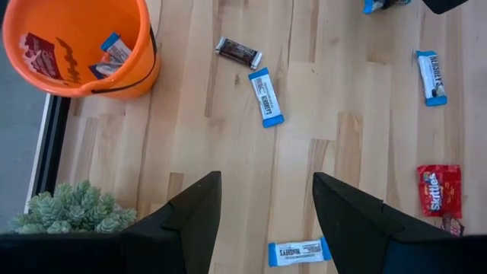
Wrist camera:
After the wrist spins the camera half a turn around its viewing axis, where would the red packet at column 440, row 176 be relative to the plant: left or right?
left
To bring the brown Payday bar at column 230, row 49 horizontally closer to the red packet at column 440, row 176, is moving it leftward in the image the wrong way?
yes
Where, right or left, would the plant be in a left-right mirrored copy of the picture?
right
